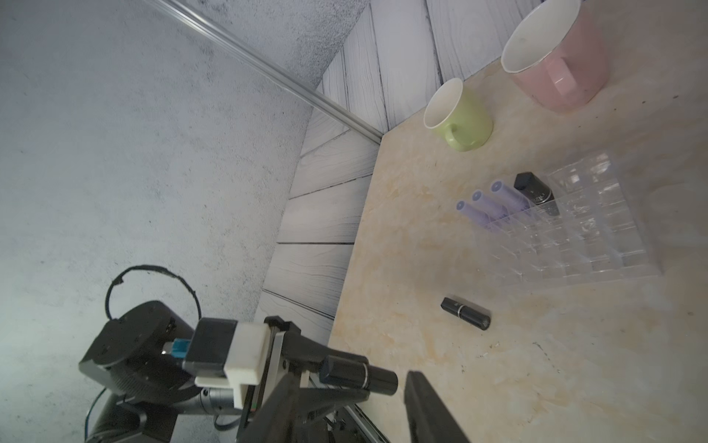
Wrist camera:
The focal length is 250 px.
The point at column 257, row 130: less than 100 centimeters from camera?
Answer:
Yes
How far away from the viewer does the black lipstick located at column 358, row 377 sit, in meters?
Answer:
0.210 meters
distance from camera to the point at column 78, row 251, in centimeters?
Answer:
51.4 centimeters
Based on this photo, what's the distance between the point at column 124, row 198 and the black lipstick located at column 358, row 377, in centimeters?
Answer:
63.9 centimeters
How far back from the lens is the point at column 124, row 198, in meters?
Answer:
0.548 meters
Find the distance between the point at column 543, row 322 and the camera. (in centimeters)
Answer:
28.6 centimeters
